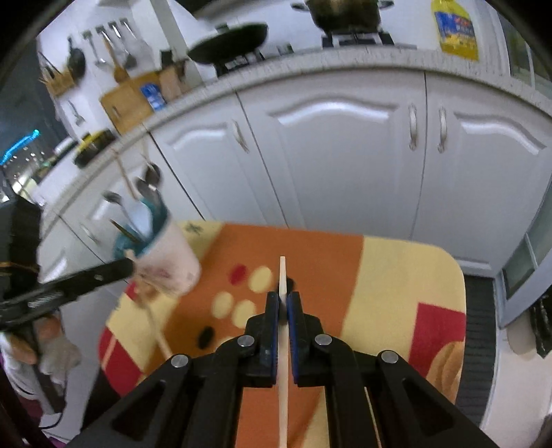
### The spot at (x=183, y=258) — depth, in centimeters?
Approximately 30.4 centimeters.

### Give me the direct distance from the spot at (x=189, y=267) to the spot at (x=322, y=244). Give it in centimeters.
Approximately 21.1 centimeters.

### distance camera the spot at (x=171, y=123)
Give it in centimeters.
Approximately 57.9 centimeters.

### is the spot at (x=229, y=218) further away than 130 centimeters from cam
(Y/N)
N.

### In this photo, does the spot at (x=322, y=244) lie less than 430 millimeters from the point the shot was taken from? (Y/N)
Y.

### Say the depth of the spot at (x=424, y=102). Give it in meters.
Approximately 0.282 meters.

